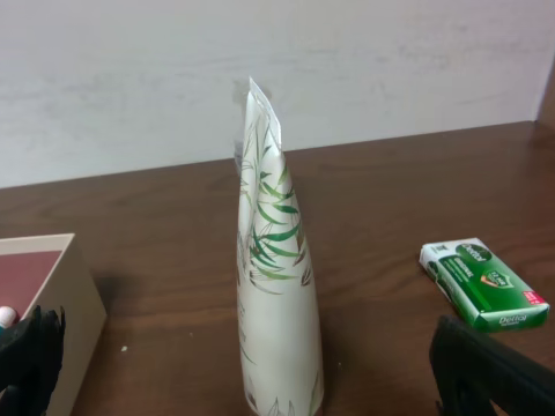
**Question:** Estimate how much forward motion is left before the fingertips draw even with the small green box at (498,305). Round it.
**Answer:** 0.15m

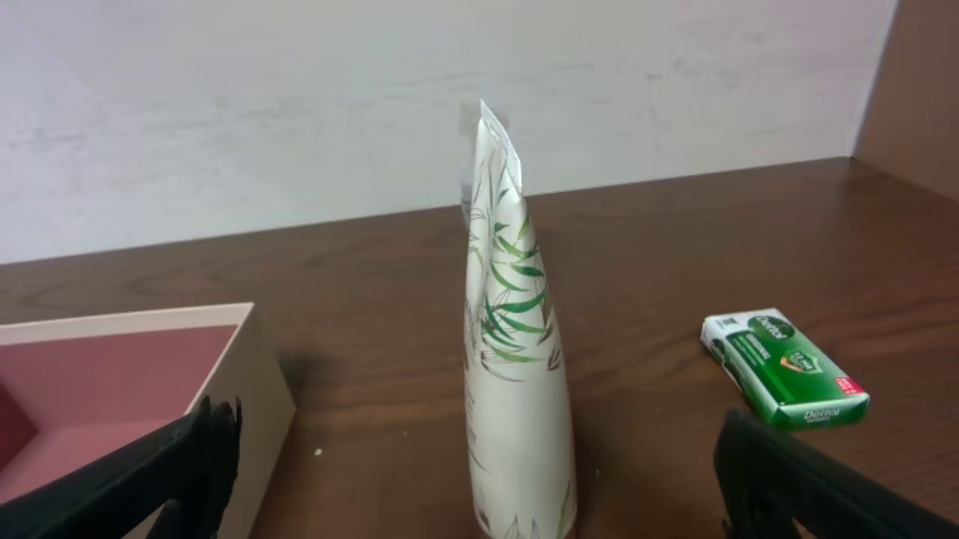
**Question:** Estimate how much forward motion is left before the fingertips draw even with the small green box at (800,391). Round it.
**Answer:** 0.15m

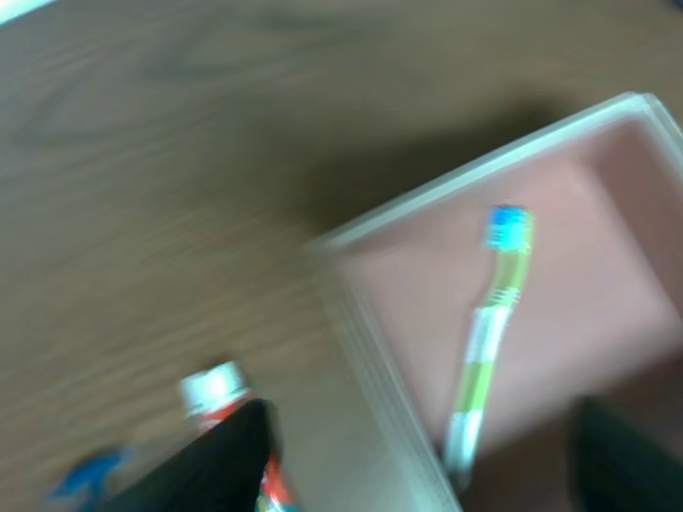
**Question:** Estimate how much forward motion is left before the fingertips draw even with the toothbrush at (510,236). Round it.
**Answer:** 0.23m

